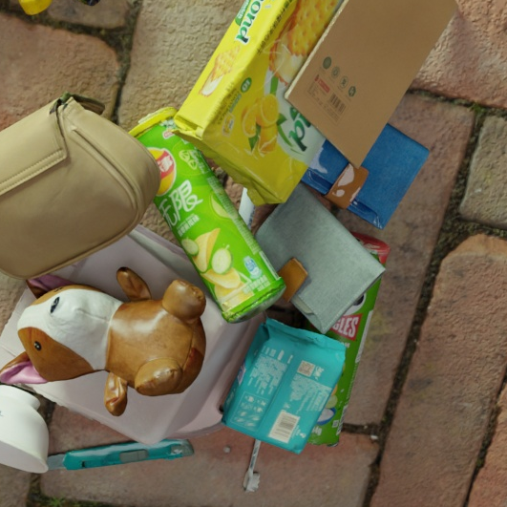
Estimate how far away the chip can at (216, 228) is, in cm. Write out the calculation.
Opposite edges: (141, 119), (262, 311)
True size across the line of sight ≈ 22.7 cm
Apparent size = sqrt((262 - 141)^2 + (311 - 119)^2) = 227 px
Focal length ≈ 880 px
Depth = focal length * true size / apparent size = 880 * 22.7 / 227 = 88.0 cm
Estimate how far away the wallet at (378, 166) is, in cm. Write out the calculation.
Opposite edges: (322, 145), (404, 196)
True size across the line of sight ≈ 10.4 cm
Apparent size = sqrt((404 - 322)^2 + (196 - 145)^2) = 97 px
Depth = focal length * true size / apparent size = 880 * 10.4 / 97 = 94.4 cm
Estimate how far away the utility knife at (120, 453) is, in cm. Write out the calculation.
Opposite edges: (46, 462), (191, 446)
True size across the line of sight ≈ 16.6 cm
Apparent size = sqrt((191 - 46)^2 + (462 - 446)^2) = 146 px
Depth = focal length * true size / apparent size = 880 * 16.6 / 146 = 100.1 cm
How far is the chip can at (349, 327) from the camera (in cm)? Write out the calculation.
Opposite edges: (372, 237), (316, 445)
True size across the line of sight ≈ 23.9 cm
Apparent size = sqrt((372 - 316)^2 + (445 - 237)^2) = 215 px
Depth = focal length * true size / apparent size = 880 * 23.9 / 215 = 97.8 cm
